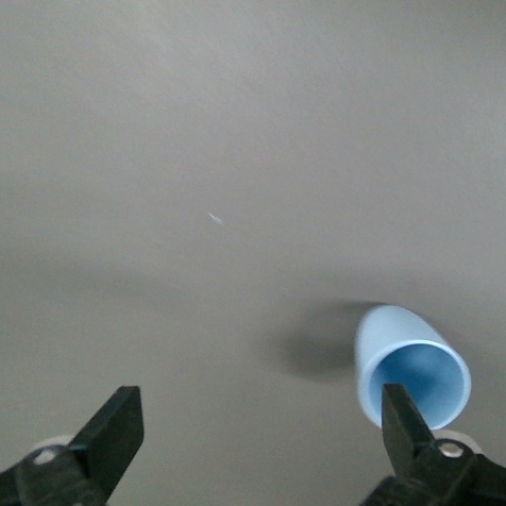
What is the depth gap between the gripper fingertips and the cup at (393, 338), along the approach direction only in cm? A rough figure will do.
15

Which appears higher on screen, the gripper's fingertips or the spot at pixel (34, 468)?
the gripper's fingertips

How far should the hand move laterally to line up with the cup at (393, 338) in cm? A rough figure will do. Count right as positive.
9

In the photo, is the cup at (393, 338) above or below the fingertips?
above

